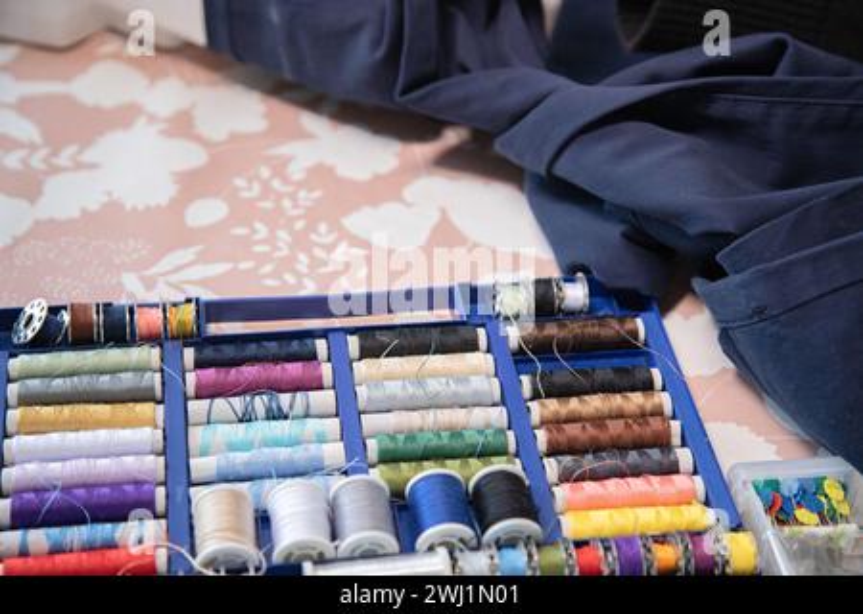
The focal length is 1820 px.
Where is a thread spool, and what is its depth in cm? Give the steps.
Pixel: (83, 417)
Endpoints: (6, 421), (163, 413)
Size in the image = √((163 - 6)² + (421 - 413)²) = 157 px
Physical size ≈ 5.6 cm
Distance = focal length · physical size / size in the image = 1820 · 5.6 / 157 = 64.9 cm
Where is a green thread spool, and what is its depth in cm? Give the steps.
Pixel: (83, 363)
Endpoints: (10, 369), (158, 355)
Size in the image = √((158 - 10)² + (369 - 355)²) = 149 px
Physical size ≈ 5.3 cm
Distance = focal length · physical size / size in the image = 1820 · 5.3 / 149 = 64.7 cm
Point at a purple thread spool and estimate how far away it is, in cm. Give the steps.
Pixel: (81, 505)
Endpoints: (10, 513), (154, 495)
Size in the image = √((154 - 10)² + (513 - 495)²) = 145 px
Physical size ≈ 5.0 cm
Distance = focal length · physical size / size in the image = 1820 · 5.0 / 145 = 62.8 cm
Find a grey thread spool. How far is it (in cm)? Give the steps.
Pixel: (87, 388)
Endpoints: (8, 394), (160, 384)
Size in the image = √((160 - 8)² + (394 - 384)²) = 152 px
Physical size ≈ 5.4 cm
Distance = focal length · physical size / size in the image = 1820 · 5.4 / 152 = 64.7 cm
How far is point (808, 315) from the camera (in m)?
0.649
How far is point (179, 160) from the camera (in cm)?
75.4
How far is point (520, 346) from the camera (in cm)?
68.2
